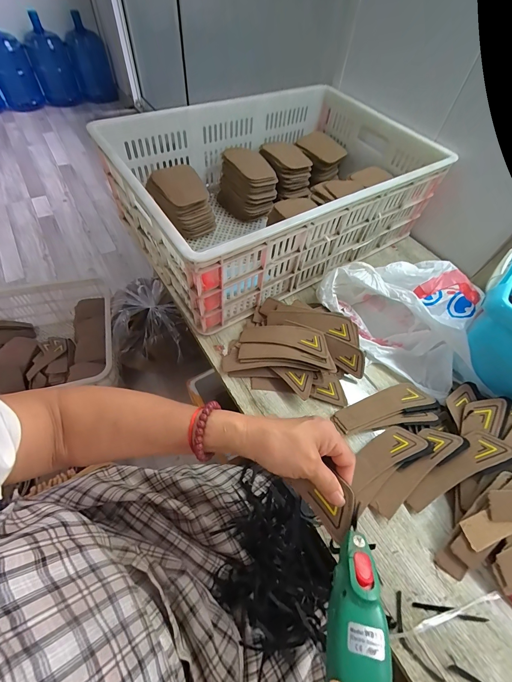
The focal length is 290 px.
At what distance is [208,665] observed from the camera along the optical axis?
0.860 ft

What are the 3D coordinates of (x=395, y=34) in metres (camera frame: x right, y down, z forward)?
(0.347, -0.762, 0.728)

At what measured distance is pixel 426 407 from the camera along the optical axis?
0.463m

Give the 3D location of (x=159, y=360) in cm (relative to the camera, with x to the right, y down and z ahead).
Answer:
(-30.3, 6.1, 92.3)

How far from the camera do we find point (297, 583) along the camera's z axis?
359mm

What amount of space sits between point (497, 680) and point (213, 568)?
329 millimetres

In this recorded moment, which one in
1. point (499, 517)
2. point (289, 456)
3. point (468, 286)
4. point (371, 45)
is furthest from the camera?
point (371, 45)

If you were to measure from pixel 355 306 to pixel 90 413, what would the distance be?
1.658 feet

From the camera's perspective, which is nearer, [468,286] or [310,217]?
[310,217]

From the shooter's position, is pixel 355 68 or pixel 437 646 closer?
pixel 437 646

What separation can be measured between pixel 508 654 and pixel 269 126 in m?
1.045

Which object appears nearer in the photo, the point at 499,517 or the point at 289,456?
the point at 289,456

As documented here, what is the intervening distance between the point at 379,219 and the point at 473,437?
1.424 ft

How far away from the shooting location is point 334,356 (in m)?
0.496

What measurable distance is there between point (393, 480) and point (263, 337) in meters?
0.288

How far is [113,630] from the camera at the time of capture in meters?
0.181

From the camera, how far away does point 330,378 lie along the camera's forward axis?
0.490m

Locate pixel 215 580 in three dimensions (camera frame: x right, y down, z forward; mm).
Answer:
(-51, 302, 368)

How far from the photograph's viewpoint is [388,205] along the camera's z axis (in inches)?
23.17

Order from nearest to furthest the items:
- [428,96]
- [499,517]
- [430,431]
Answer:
1. [499,517]
2. [430,431]
3. [428,96]

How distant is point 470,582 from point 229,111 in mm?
955

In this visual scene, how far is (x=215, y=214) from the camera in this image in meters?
0.751

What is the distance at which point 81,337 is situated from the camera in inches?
40.91
